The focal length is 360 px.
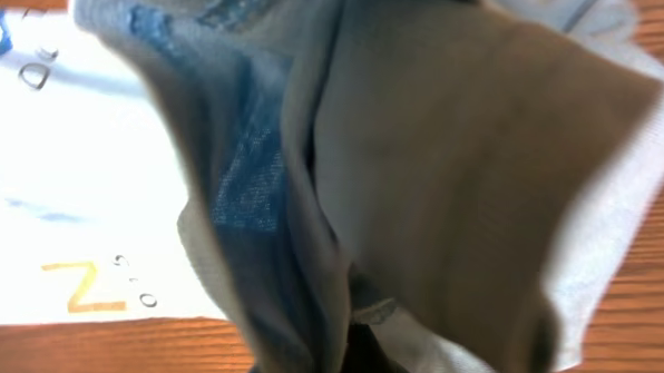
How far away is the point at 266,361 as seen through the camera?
6.1 centimetres

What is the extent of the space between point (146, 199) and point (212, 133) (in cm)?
5.7

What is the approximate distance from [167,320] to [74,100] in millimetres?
149

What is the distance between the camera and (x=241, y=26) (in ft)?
0.50

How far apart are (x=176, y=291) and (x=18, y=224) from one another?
10.5cm

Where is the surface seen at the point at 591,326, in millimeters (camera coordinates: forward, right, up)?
(176, 125, -68)

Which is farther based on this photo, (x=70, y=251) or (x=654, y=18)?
(x=70, y=251)

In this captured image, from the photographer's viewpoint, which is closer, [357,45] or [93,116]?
[357,45]

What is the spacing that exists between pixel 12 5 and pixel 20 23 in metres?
0.01

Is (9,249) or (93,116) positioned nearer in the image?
(93,116)

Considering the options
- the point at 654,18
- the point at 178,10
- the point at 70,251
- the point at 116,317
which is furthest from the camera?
the point at 116,317

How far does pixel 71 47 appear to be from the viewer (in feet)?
0.54

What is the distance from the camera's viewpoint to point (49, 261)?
231 mm

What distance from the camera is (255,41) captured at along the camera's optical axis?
0.502ft

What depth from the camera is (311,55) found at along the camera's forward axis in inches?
5.79

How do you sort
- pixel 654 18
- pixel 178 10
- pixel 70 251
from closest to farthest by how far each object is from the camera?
pixel 654 18, pixel 178 10, pixel 70 251

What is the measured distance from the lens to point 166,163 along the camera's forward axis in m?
0.17

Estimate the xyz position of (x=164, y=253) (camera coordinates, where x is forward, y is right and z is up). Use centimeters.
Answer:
(20.5, -9.7, -3.8)

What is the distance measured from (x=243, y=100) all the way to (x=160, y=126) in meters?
0.04

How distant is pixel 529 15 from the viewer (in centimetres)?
12.9

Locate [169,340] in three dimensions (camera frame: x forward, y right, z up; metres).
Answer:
(0.246, -0.112, -0.106)

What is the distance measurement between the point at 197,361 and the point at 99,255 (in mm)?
99

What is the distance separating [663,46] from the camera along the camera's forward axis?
12.8 cm
